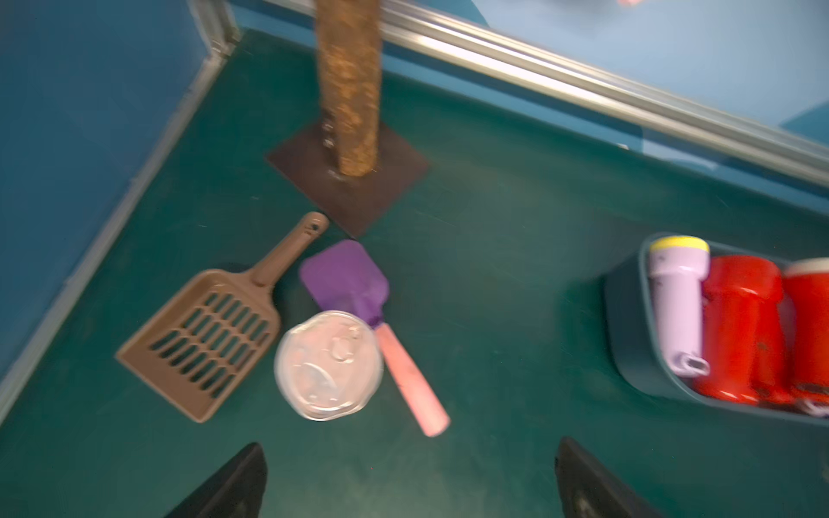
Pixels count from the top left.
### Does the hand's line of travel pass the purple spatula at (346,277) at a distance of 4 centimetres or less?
no

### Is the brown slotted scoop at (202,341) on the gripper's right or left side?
left

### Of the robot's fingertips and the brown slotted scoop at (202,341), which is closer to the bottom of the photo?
the robot's fingertips

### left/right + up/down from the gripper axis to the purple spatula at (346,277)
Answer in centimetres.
6.3 centimetres to the left and 4.3 centimetres down

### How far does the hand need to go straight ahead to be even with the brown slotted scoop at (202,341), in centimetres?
~14.5 centimetres

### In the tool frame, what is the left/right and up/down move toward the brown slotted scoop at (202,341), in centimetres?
18.7 centimetres to the left and 7.9 centimetres down

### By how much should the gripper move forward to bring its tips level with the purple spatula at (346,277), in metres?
~0.191 metres

